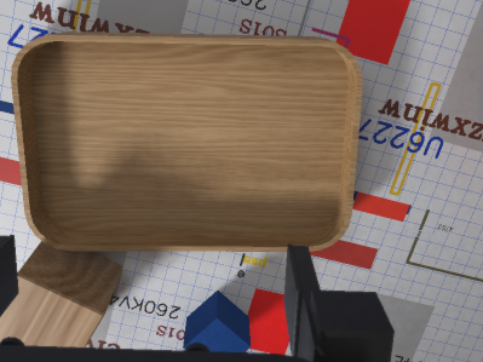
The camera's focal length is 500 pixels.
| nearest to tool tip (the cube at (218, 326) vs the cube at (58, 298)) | cube at (58, 298) |
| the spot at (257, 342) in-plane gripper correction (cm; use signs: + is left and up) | [-3.6, -12.6] |
